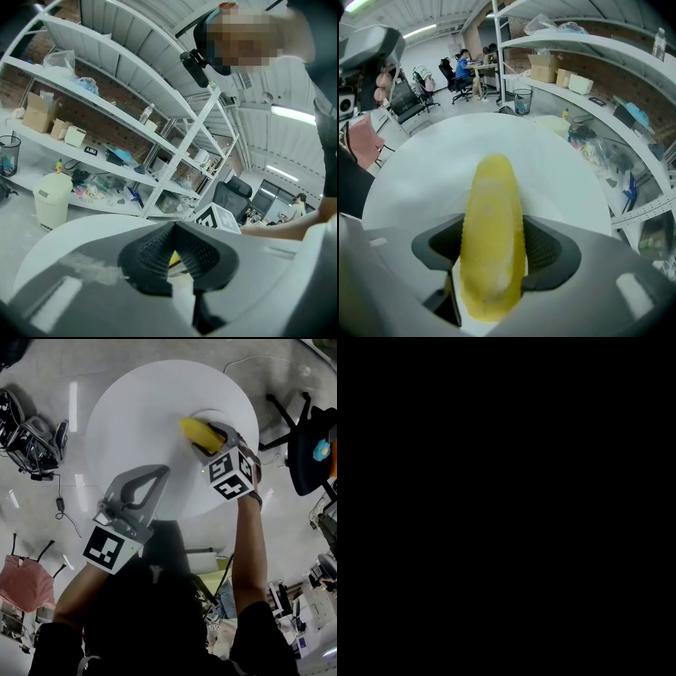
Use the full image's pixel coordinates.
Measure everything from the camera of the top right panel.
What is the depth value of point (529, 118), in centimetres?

Its depth is about 108.0cm.

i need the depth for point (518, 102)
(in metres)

The depth is 1.037m.

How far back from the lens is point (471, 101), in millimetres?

It's about 1942mm away.

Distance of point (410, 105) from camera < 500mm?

No

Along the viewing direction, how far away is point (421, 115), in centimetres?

It's 167.2cm away.

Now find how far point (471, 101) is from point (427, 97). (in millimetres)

1115mm or so.

